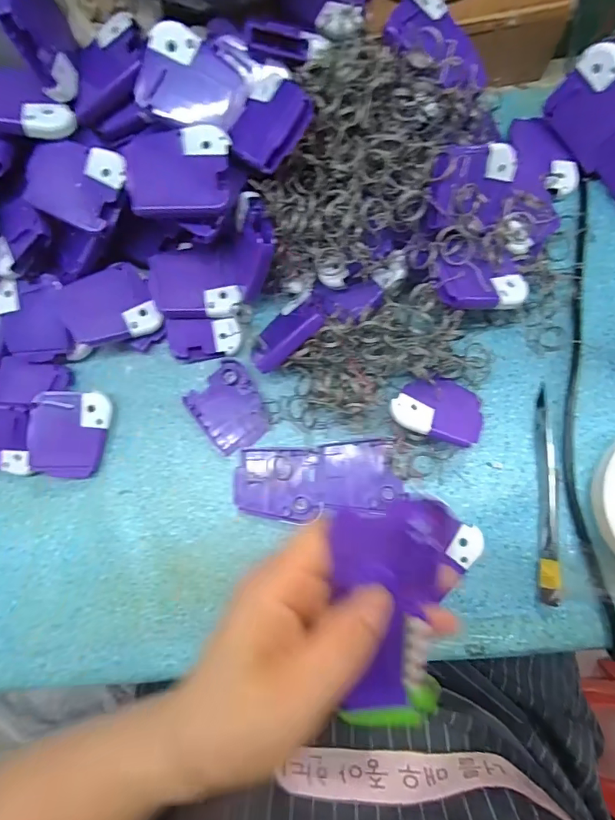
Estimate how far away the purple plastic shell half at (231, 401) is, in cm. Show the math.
Opposite edges: (209, 377), (257, 441)
Actual size parallel to the image plane ≈ 5.9 cm
Size in pixels = √((257 - 209)² + (441 - 377)²) = 80 px
Focal length ≈ 450 px
Depth = focal length × actual size / size in pixels = 450 × 5.9 / 80 = 33.2 cm
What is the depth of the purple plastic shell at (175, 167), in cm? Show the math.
Opposite edges: (120, 152), (228, 152)
Actual size parallel to the image plane ≈ 6.5 cm
Size in pixels = 228 - 120 = 108 px
Depth = focal length × actual size / size in pixels = 450 × 6.5 / 108 = 27.1 cm
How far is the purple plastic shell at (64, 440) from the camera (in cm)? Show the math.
Opposite edges: (69, 391), (69, 478)
Actual size parallel to the image plane ≈ 6.4 cm
Size in pixels = 478 - 391 = 87 px
Depth = focal length × actual size / size in pixels = 450 × 6.4 / 87 = 33.1 cm
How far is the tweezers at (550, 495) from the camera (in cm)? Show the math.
Opposite edges: (544, 389), (548, 606)
Actual size parallel to the image plane ≈ 14.6 cm
Size in pixels = √((548 - 544)² + (606 - 389)²) = 217 px
Depth = focal length × actual size / size in pixels = 450 × 14.6 / 217 = 30.3 cm
